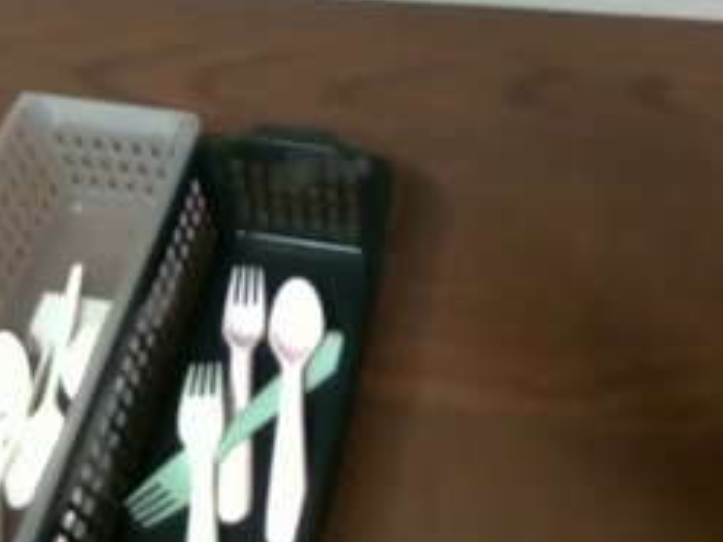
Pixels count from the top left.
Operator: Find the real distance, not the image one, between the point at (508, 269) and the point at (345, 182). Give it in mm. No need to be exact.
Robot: distance from the point at (508, 269) to the point at (345, 182) is roughly 124 mm
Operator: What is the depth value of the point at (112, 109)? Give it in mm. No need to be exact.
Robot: The camera is separated from the point at (112, 109) by 583 mm.
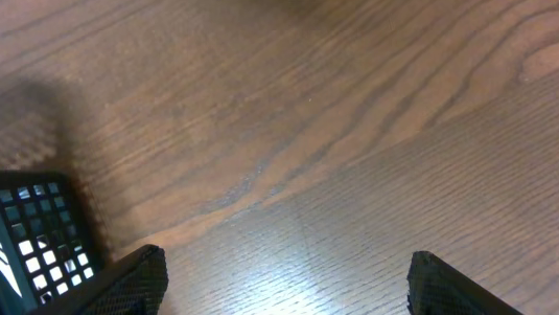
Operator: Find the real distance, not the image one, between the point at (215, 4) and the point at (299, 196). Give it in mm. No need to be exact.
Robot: distance from the point at (215, 4) to the point at (299, 196) is roughly 169 mm
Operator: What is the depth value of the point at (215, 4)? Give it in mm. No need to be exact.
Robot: The camera is separated from the point at (215, 4) by 273 mm.
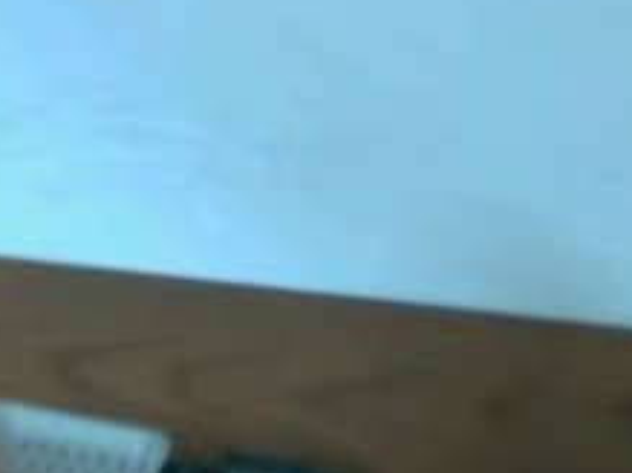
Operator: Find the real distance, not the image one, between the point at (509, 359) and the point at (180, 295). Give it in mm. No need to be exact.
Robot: distance from the point at (509, 359) to the point at (180, 295) is roughly 271 mm
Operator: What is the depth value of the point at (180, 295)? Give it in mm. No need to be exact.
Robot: The camera is separated from the point at (180, 295) by 775 mm.
